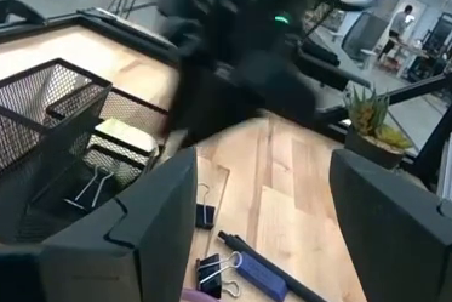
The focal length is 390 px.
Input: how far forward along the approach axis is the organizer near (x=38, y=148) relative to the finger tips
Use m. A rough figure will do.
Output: about 0.14 m
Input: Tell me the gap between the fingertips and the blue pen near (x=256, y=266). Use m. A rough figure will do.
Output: about 0.25 m
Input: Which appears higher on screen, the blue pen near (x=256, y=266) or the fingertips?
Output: the fingertips
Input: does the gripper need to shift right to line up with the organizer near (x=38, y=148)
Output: no
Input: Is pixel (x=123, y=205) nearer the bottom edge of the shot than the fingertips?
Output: yes
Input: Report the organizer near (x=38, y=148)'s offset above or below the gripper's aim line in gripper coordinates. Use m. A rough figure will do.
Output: 0.07 m down
